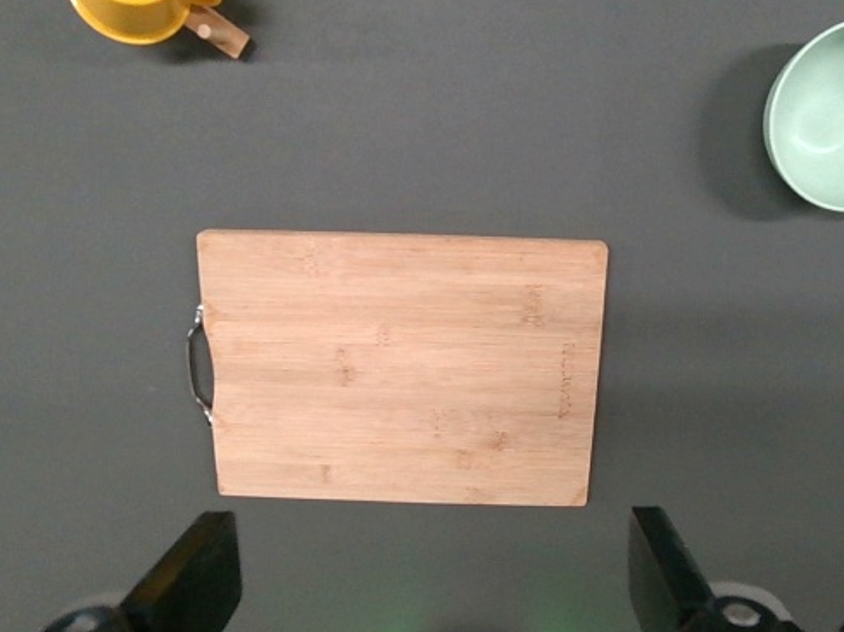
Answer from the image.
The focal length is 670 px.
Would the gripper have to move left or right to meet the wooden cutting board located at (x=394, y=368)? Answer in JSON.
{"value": "left"}
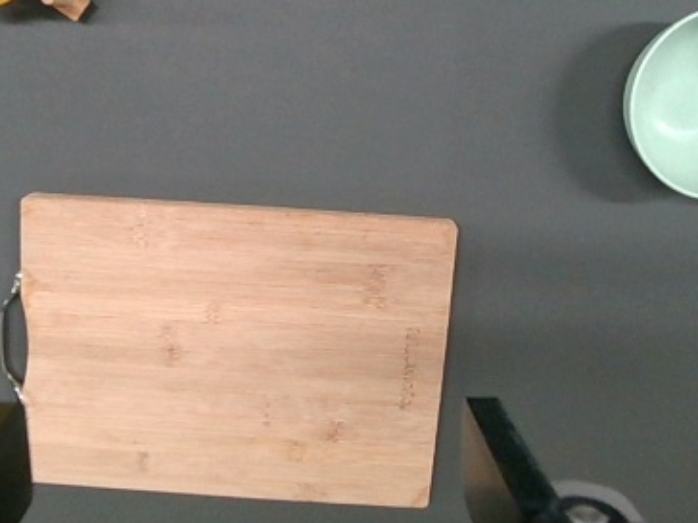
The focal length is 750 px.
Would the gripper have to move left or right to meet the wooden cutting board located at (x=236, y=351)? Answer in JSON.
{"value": "left"}
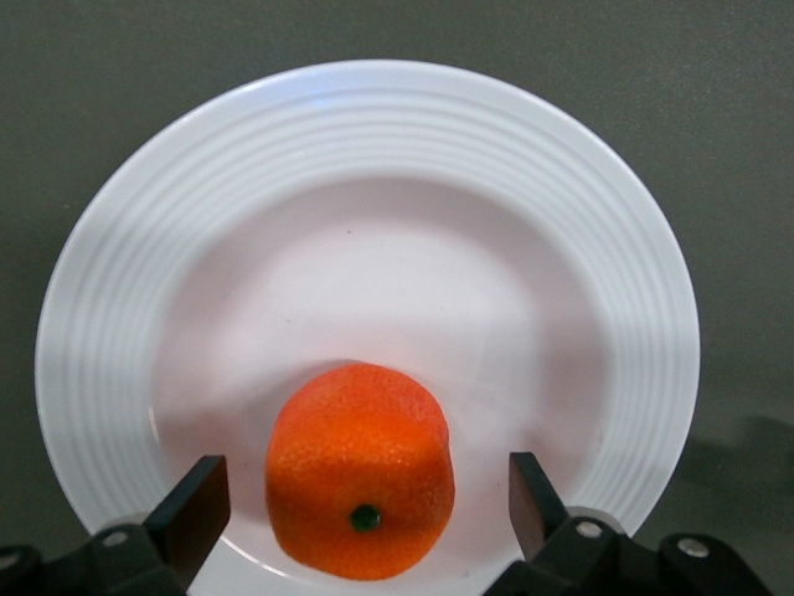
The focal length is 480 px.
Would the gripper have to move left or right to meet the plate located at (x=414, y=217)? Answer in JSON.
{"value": "right"}
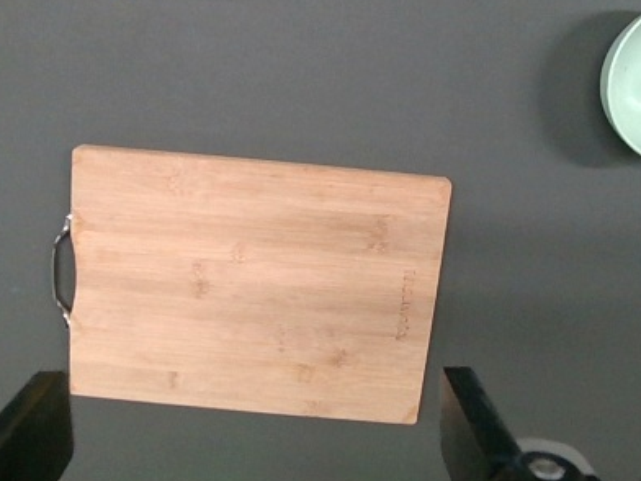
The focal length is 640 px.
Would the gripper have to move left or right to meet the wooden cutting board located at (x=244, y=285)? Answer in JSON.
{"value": "left"}
